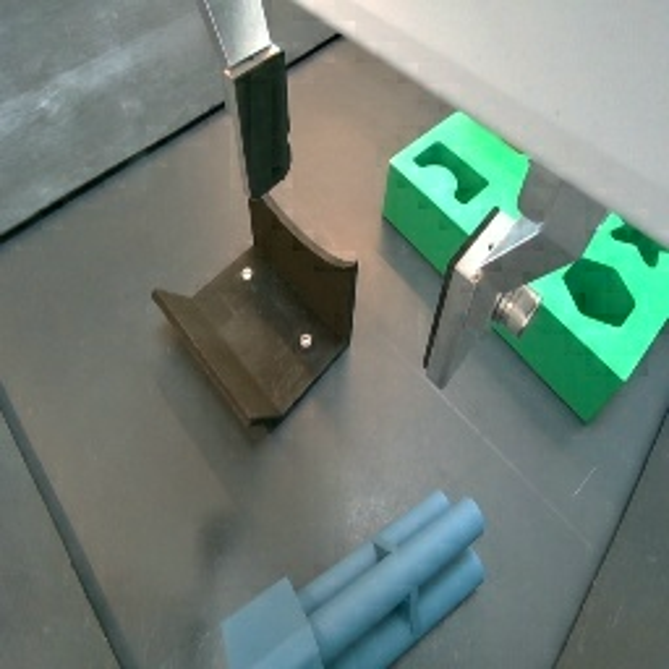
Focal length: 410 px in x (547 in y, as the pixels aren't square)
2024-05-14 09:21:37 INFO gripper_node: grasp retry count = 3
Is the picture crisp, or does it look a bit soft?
A bit soft and low-resolution.

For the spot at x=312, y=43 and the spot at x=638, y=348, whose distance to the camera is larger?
spot at x=312, y=43

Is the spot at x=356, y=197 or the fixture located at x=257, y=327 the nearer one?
fixture located at x=257, y=327

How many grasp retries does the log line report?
The log line reports a grasp retry count of 3.

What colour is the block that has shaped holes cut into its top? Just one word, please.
Green

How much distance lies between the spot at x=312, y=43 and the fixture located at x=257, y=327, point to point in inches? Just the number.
14.2

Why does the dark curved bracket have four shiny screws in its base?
It shows two screws, not four.

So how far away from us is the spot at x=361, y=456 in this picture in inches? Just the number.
11.8

